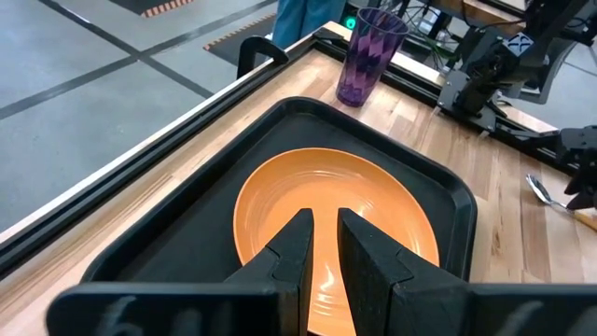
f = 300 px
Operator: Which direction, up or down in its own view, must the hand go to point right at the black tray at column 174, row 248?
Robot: Down
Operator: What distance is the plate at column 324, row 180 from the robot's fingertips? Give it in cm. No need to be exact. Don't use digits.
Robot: Thirty-two centimetres
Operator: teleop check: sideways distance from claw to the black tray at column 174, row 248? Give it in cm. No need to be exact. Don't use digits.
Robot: Left by fifteen centimetres
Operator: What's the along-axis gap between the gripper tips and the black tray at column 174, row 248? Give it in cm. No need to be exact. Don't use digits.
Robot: Eighteen centimetres
